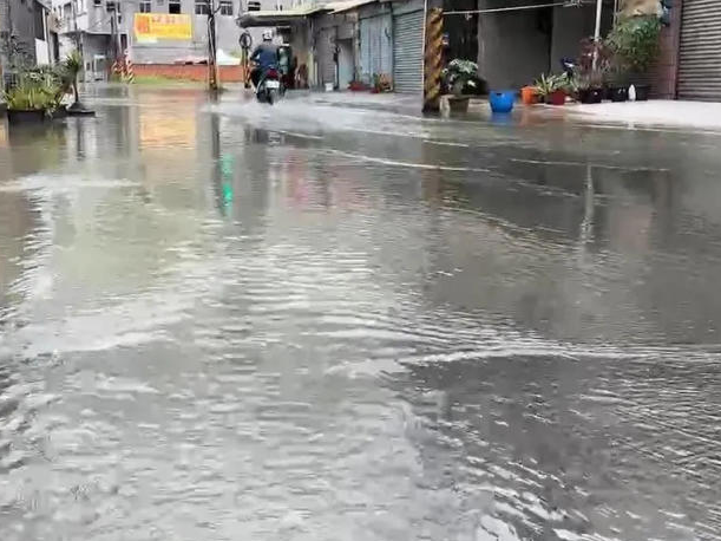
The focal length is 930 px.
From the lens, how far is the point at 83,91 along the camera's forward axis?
34978mm

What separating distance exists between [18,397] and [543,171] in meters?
6.07

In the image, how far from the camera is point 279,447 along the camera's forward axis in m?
2.29

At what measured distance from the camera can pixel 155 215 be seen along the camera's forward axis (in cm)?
560

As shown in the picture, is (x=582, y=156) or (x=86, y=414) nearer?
(x=86, y=414)

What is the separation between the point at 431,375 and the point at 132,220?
308 cm

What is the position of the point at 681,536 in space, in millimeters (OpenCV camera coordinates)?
(649, 538, 1862)

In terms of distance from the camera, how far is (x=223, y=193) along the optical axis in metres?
6.59

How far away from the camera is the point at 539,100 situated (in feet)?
70.1

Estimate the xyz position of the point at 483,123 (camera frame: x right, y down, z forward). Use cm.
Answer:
(199, -238, 1513)

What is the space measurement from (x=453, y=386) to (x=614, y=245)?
229 centimetres

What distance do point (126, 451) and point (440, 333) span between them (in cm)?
130

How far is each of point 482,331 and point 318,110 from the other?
17.4m

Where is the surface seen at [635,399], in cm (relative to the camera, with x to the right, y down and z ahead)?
(77, 36, 260)

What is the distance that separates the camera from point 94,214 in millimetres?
5669

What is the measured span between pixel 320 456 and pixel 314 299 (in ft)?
4.88

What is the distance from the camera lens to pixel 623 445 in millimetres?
2294

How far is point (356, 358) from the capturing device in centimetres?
297

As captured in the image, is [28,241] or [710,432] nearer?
[710,432]

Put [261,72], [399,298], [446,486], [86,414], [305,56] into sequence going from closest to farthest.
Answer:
[446,486] < [86,414] < [399,298] < [261,72] < [305,56]

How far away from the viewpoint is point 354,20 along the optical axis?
3773cm

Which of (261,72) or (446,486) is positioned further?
(261,72)

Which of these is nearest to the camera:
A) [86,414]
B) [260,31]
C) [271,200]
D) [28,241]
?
[86,414]
